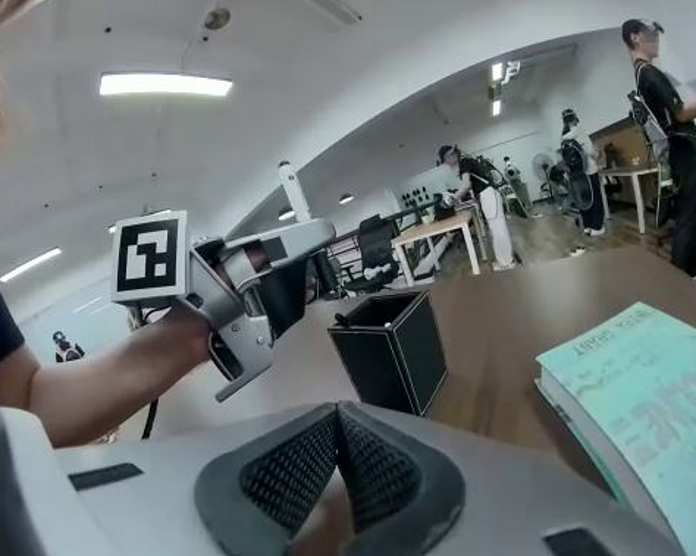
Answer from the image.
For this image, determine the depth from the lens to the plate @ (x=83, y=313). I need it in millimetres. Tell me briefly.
I don't see any plate in this image.
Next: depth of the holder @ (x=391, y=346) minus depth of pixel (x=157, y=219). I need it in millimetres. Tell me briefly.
My estimate is 63 mm.
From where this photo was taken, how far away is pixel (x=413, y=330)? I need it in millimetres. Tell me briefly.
It's about 208 mm away.
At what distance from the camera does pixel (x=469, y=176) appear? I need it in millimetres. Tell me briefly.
2090 mm from the camera.
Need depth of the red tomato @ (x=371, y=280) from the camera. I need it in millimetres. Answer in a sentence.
I can't tell, because I don't see any red tomato.
